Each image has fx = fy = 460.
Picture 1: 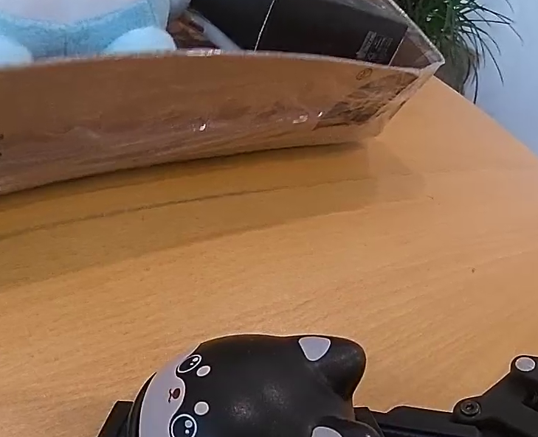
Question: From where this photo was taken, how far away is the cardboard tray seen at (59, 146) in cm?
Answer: 16.4

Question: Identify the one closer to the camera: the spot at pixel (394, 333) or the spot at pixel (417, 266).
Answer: spot at pixel (394, 333)

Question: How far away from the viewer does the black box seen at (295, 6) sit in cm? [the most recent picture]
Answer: 21.0

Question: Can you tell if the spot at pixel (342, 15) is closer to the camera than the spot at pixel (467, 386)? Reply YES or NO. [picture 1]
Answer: NO.

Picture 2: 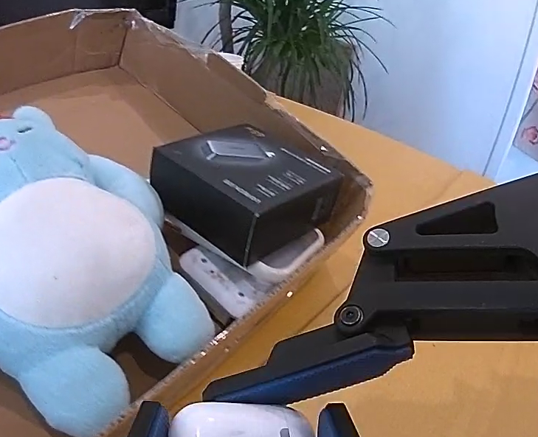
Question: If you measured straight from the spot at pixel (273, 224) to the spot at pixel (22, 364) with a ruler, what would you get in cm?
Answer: 16.8

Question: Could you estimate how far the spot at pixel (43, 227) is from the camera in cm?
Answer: 20.2

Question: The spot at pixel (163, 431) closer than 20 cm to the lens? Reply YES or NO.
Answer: YES.

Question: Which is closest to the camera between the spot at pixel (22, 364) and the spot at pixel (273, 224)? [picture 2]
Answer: spot at pixel (22, 364)

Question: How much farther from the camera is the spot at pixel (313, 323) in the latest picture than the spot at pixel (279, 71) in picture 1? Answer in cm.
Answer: 14.4

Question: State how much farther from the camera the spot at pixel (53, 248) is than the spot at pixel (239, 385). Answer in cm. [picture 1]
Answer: 8.5

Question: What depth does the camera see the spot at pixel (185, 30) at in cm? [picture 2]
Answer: 166.7

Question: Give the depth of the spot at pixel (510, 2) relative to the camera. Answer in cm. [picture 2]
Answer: 148.5

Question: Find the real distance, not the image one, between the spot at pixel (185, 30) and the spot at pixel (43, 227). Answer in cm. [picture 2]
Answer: 165.9

